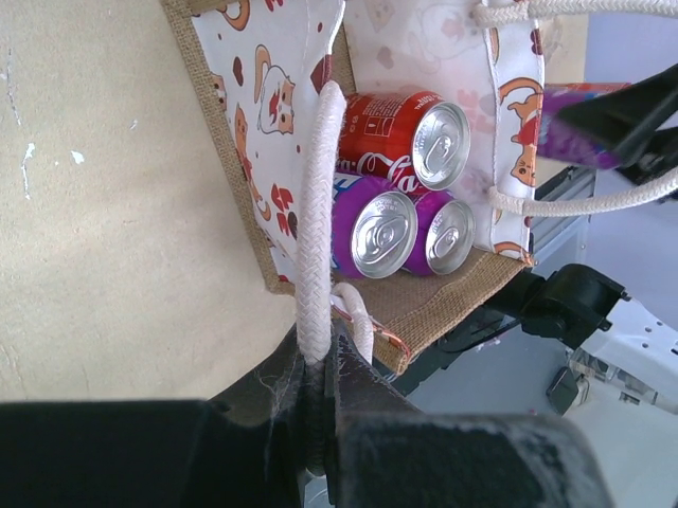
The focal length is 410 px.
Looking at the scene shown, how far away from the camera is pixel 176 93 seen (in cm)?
25.8

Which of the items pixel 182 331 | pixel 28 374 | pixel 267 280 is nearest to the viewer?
pixel 28 374

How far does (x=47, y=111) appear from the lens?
0.22 meters

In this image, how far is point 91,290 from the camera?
0.854 ft

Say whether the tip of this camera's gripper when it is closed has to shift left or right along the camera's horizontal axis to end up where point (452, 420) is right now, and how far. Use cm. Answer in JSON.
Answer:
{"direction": "right", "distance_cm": 1.7}

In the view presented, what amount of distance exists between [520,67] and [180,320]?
284mm

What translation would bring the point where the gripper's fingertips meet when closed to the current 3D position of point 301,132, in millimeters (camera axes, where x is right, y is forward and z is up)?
(-11, 35, 80)

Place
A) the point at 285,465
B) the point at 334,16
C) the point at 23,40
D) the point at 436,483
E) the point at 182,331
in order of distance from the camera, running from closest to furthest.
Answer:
the point at 436,483 < the point at 285,465 < the point at 334,16 < the point at 23,40 < the point at 182,331

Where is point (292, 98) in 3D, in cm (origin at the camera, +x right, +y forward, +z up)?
(-2.3, 18.4, 7.1)

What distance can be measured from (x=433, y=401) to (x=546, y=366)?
14.16 inches

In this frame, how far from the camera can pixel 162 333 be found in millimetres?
299

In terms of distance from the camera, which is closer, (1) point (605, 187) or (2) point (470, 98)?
(2) point (470, 98)

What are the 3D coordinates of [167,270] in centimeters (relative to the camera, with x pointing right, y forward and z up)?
(-12.4, 28.8, -0.9)

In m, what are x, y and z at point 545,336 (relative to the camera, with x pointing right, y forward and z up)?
(0.230, 0.470, -0.090)

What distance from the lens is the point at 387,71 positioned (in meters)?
0.30

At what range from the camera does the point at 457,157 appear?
26.7cm

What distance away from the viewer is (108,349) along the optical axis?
0.911 feet

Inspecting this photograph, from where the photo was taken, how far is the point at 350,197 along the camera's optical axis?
0.24 metres

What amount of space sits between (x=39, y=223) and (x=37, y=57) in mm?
88

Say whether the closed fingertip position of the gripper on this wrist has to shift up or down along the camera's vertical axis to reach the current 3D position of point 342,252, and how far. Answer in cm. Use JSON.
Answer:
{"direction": "up", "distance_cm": 2.8}

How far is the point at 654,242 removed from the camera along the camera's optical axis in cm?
65.4

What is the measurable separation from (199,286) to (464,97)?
0.753 feet

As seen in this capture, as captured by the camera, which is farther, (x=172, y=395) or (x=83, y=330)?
(x=172, y=395)

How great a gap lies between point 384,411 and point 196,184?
27.9 centimetres

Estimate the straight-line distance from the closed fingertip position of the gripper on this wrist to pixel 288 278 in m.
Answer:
0.18

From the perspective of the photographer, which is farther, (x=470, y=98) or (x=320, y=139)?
(x=470, y=98)

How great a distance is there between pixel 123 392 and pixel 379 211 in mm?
224
